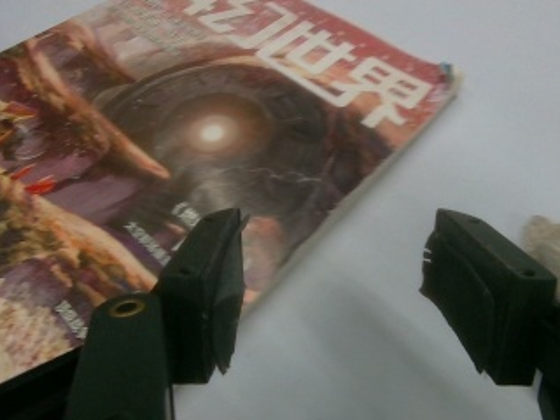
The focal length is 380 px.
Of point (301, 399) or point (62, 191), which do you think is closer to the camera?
point (301, 399)

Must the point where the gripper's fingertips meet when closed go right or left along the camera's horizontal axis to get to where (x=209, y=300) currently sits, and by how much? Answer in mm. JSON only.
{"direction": "left", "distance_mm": 28}

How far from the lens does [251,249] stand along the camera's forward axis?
0.14 metres

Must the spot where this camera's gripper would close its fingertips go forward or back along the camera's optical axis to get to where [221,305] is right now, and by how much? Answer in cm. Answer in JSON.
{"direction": "back", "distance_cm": 3.6}

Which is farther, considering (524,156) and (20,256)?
(524,156)

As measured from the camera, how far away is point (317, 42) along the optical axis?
19.6cm

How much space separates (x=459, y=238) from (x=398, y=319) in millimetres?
59

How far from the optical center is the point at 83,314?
5.07 inches

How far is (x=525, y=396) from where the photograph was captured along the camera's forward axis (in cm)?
11.7

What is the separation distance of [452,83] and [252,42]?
0.10 m

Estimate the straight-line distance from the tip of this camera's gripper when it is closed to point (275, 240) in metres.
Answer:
0.03

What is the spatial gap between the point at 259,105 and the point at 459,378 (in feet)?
0.44

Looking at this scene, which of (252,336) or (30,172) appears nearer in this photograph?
(252,336)

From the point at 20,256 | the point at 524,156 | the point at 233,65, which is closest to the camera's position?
the point at 20,256

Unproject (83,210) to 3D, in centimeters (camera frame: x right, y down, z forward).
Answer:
(-7.5, 0.0, 14.9)

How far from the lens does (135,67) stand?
19.0cm

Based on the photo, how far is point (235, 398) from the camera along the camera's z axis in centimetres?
12.1

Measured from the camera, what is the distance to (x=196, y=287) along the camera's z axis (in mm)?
68

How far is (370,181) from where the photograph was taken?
154 mm

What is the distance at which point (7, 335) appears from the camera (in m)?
0.13

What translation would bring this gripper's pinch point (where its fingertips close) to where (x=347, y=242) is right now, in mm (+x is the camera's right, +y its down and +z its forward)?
(11, 6, 34)

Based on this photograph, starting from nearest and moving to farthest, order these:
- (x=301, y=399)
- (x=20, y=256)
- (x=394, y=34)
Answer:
1. (x=301, y=399)
2. (x=20, y=256)
3. (x=394, y=34)

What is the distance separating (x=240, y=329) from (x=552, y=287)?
0.10 metres

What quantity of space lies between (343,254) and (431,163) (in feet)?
0.20

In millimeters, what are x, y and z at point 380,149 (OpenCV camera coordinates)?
(43, -26, 159)

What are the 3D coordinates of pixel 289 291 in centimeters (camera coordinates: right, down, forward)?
(0.4, 2.9, 13.7)

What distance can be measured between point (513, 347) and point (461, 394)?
0.212ft
